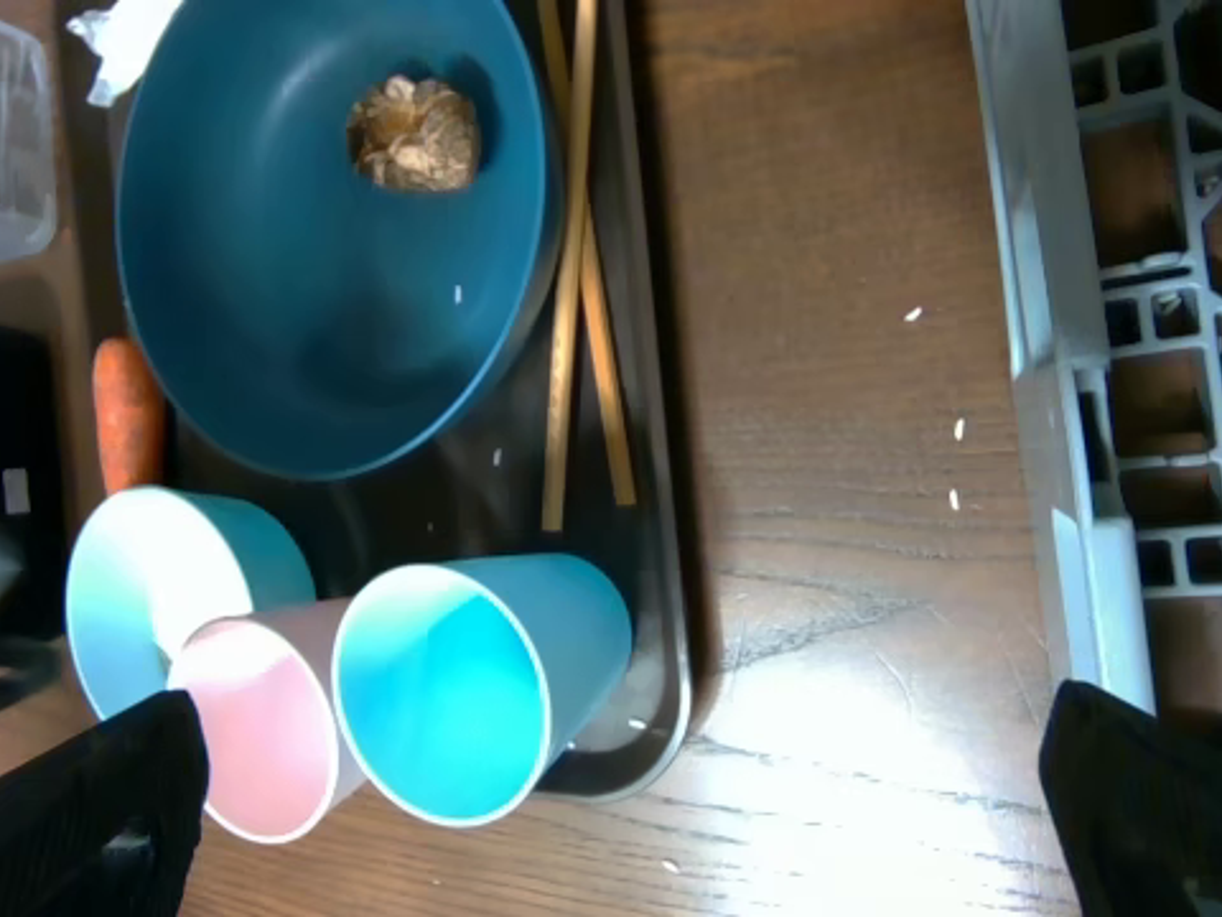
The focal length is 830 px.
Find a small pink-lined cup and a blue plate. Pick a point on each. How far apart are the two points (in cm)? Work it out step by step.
Small pink-lined cup: pixel (250, 671), depth ≈ 29.6 cm
Blue plate: pixel (334, 296), depth ≈ 35.0 cm
Difference across the image ≈ 14.5 cm
Depth difference = 35.0 − 29.6 = 5.4 cm
Total distance = √(difference across the image² + depth difference²) = √(14.5² + 5.4²) = 15.5 cm
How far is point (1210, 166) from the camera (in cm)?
21.6
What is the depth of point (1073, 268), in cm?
15.7
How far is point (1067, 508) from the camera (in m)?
0.17
